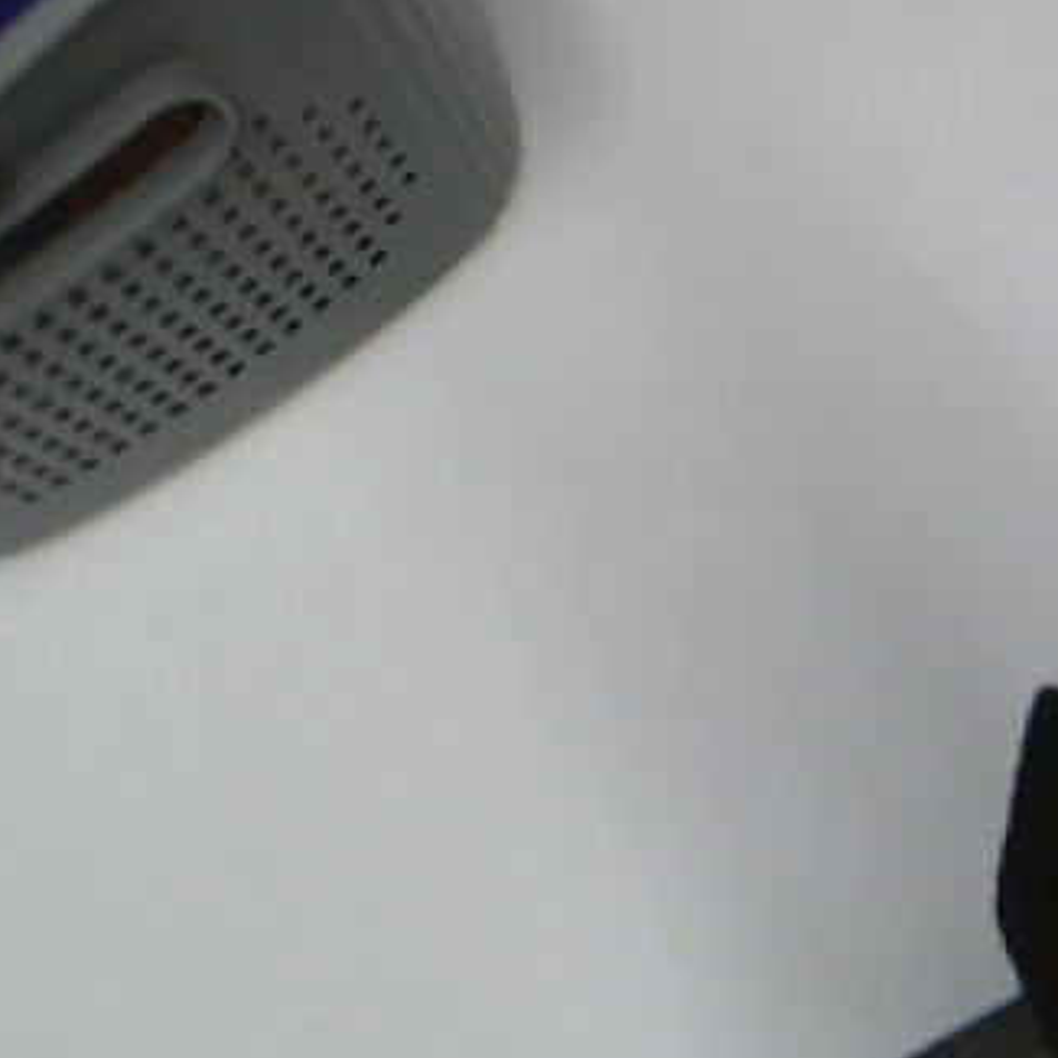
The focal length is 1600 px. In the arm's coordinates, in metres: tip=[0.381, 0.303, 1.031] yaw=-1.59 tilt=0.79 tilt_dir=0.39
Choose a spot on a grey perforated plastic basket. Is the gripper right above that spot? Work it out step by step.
Grey perforated plastic basket: pixel (151, 297)
Where the gripper would land: (808, 926)
Gap right in the image ≈ -0.140 m
Gap up in the image ≈ 0.147 m
Image right, in the arm's axes = (cos(yaw), sin(yaw)) = (cos(-1.59), sin(-1.59)) = (-0.019, -1.000)
Image up, in the arm's axes = (-sin(yaw), cos(yaw)) = (1.000, -0.019)
Move = gap right × image right + gap up × image up = -0.140 × (-0.019, -1.000) + 0.147 × (1.000, -0.019) = (0.150, 0.137) m
New position = tip + move = (0.381, 0.303) + (0.150, 0.137) = (0.531, 0.440) m
Length of the move = √(0.150² + 0.137²) = 0.203 m
Lined up (within 0.02 m)? 0.203 ≥ 0.02, so no
